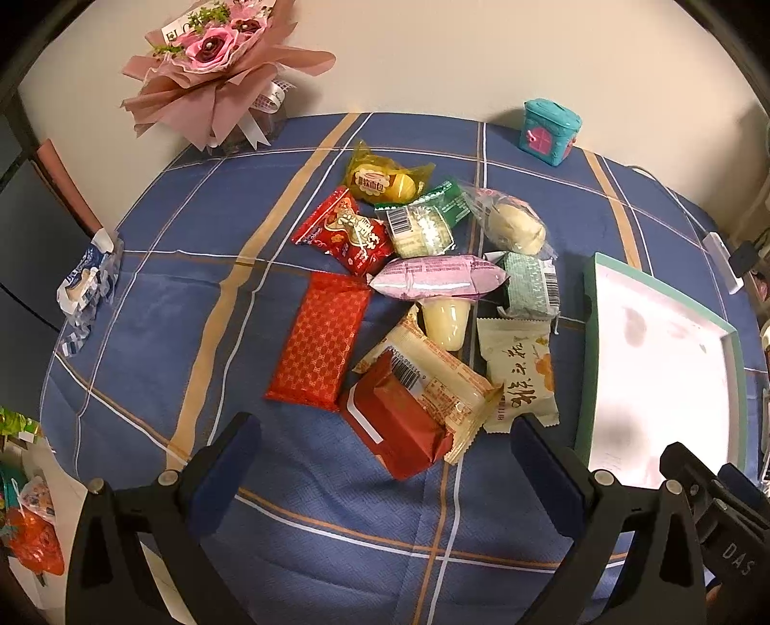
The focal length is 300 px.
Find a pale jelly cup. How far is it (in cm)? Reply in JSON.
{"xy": [445, 322], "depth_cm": 21.1}
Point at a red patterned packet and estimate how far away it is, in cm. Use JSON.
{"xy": [320, 342], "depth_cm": 22.6}
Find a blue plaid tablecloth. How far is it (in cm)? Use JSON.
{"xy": [193, 298], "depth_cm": 26.7}
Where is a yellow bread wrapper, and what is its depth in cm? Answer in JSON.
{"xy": [385, 181], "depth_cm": 26.5}
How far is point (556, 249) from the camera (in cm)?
26.5
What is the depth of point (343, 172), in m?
0.339
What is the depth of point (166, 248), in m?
0.314
